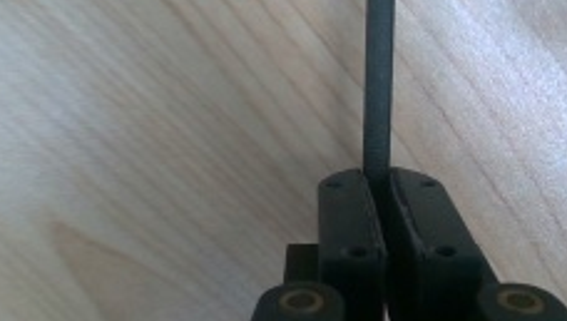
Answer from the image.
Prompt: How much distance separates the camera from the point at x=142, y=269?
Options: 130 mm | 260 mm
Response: 130 mm

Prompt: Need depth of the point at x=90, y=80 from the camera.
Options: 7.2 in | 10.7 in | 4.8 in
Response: 4.8 in

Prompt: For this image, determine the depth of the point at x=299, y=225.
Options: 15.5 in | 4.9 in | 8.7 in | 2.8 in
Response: 4.9 in

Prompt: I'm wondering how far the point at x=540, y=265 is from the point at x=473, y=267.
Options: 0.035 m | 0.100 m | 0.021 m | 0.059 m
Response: 0.059 m

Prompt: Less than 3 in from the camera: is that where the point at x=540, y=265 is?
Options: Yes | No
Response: No

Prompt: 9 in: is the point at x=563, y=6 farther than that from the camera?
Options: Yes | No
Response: No

